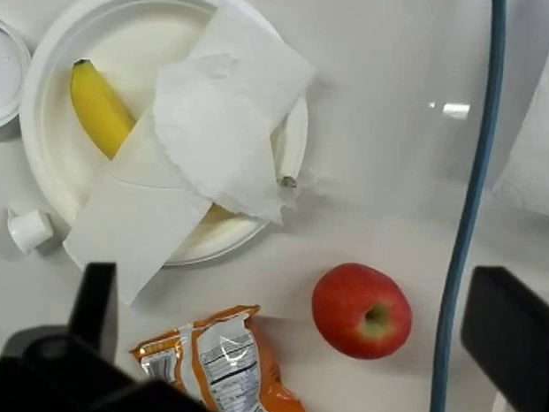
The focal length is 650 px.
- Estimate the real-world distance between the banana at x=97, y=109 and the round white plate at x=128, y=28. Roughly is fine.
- About 7 centimeters.
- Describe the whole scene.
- A banana lies in a round, off-white dish, partly covered by white paper or napkins. Below it on the pale tabletop are a red apple and an orange and white snack bag, with a blue cable or hose running down the right side. Dark gripper parts show at the lower left and right edges.
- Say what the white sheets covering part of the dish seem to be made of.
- They seem to be made of thin paper, like napkins or paper towels.
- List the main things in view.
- Banana, dish, white paper, apple, snack bag, blue cable or hose, small white objects
